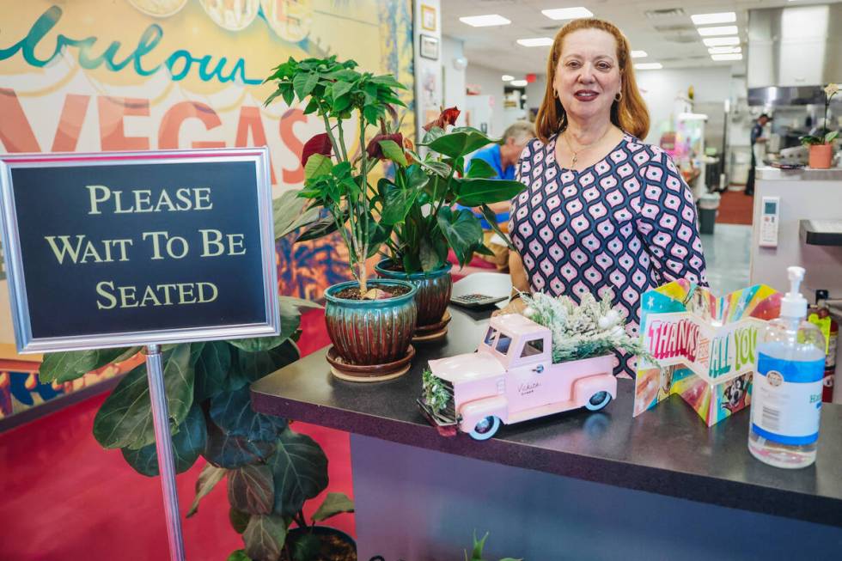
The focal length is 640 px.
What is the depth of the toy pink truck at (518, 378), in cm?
103.8
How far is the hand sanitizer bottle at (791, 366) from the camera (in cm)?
85.4
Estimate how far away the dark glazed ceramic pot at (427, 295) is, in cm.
149.4
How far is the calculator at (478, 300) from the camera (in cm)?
187.9
